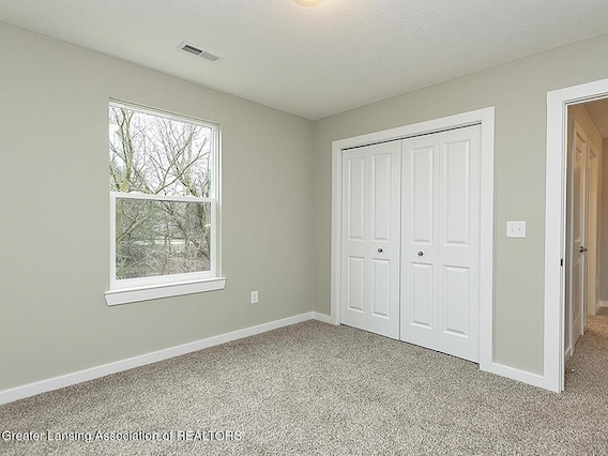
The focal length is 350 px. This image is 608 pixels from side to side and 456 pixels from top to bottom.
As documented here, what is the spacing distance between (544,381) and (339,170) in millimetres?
2664

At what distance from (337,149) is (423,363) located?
239cm

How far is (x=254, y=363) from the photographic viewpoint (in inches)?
115

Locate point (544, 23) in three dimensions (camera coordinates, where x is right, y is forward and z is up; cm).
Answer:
(149, 215, 127)

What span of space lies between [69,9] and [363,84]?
7.18 ft

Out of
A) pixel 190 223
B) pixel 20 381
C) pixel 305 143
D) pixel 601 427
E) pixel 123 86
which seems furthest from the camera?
pixel 305 143

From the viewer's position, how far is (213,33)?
91.6 inches

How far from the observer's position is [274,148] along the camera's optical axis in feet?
12.7

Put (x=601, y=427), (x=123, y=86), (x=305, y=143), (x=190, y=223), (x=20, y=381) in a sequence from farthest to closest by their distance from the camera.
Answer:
(x=305, y=143)
(x=190, y=223)
(x=123, y=86)
(x=20, y=381)
(x=601, y=427)

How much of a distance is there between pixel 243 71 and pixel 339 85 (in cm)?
87

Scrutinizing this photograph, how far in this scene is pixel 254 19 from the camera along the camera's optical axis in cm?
216

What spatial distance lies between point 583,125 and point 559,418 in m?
2.86

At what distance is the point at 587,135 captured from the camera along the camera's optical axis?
3.62 metres

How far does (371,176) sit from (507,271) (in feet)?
5.25

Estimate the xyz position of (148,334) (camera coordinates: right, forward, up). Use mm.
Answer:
(-1293, 2929, -885)

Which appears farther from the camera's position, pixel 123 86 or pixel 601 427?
pixel 123 86

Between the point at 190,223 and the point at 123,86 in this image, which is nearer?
the point at 123,86

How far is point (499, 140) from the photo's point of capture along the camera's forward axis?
2722mm

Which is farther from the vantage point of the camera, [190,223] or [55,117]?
[190,223]

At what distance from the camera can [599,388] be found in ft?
8.01

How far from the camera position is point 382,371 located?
273 cm

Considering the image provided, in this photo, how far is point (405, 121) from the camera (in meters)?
3.35

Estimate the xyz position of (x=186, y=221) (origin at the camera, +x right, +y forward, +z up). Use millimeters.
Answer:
(-1086, 3264, 65)
